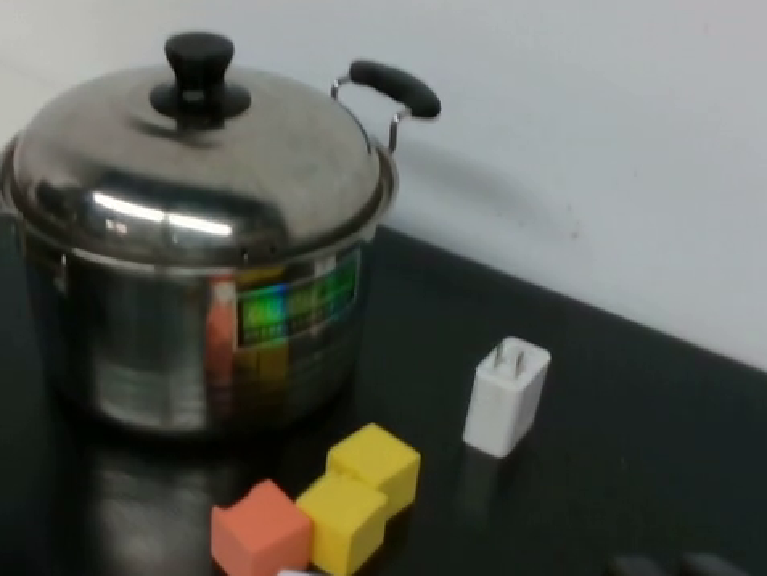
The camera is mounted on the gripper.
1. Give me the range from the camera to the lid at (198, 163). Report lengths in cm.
48.6 cm or so.
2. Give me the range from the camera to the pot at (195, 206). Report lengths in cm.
47.4 cm or so.
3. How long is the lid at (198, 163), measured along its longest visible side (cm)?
Roughly 19.7 cm.
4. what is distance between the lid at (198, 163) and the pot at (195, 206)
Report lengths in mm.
Around 26 mm, point to point.
